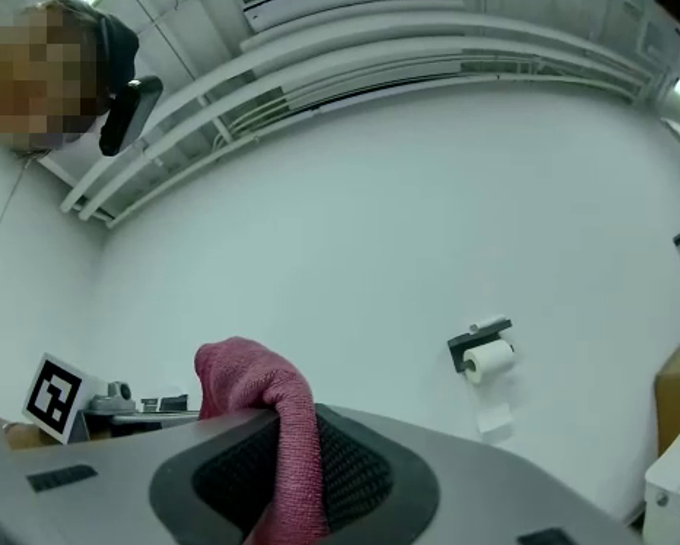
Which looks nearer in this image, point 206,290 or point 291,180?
point 206,290

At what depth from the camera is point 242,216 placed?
3.325 ft

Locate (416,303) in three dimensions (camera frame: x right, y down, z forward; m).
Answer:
(0.246, 0.094, 0.698)

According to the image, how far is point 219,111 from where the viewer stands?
101.6 centimetres

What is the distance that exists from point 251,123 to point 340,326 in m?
1.376

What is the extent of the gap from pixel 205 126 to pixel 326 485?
6.563 ft

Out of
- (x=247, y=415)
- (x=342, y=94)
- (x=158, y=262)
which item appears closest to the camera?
(x=247, y=415)

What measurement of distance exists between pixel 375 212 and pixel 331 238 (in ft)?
0.670

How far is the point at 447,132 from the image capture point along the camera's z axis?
1034mm

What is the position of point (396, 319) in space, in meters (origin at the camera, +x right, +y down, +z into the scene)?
(0.179, 0.144, 0.687)

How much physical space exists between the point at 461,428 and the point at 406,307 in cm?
39.6

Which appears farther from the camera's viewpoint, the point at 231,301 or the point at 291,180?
the point at 291,180

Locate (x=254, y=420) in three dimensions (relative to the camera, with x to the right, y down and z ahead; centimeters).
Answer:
(-3.4, 6.3, 7.7)

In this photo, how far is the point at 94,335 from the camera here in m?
0.886

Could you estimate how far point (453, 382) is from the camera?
57.7 cm

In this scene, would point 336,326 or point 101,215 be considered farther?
point 101,215

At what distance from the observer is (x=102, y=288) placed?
1056 mm

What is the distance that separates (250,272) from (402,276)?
58.7 centimetres

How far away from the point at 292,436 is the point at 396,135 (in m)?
1.310

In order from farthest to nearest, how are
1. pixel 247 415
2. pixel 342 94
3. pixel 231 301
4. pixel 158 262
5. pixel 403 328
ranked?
1. pixel 342 94
2. pixel 158 262
3. pixel 231 301
4. pixel 403 328
5. pixel 247 415

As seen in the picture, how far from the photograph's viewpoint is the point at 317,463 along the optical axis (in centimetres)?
7.3

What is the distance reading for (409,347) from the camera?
25.34 inches

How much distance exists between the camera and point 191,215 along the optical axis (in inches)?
44.23
